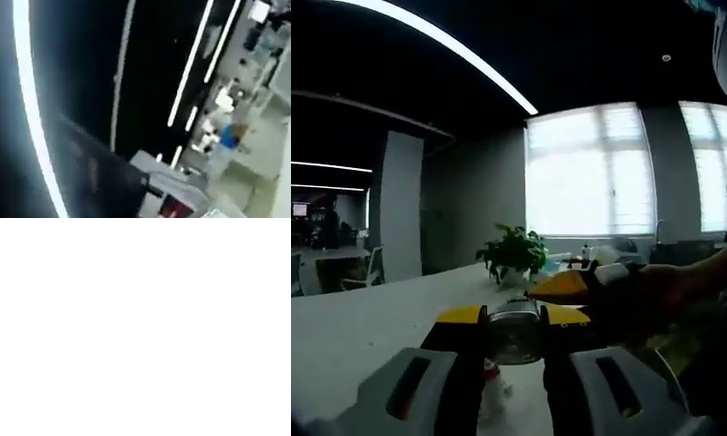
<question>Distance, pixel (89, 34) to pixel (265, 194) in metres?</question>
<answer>3.14 m.</answer>
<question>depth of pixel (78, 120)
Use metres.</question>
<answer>3.15 m.</answer>
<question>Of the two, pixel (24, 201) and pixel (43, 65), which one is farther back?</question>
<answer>Pixel (24, 201).</answer>
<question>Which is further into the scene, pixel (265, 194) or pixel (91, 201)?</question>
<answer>Pixel (265, 194).</answer>
